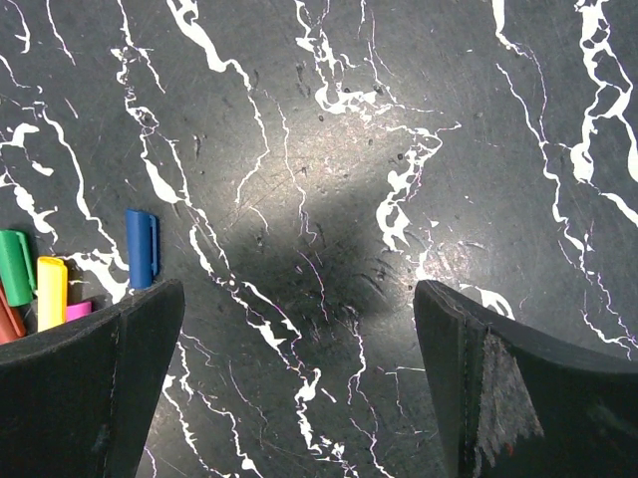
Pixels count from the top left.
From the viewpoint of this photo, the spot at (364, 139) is 20.6 centimeters away.
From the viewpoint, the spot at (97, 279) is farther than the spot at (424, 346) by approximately 7.7 centimeters.
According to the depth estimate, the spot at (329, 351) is 21.9 centimeters from the camera.
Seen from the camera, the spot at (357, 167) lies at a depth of 20.8 centimeters.
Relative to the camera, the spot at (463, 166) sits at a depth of 20.8 centimeters.
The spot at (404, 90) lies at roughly 20.3 centimeters from the camera.
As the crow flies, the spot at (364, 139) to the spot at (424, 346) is 11.4 centimeters.
